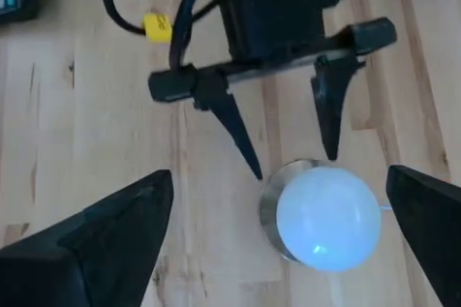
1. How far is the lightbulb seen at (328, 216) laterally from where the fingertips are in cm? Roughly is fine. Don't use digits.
Three centimetres right.
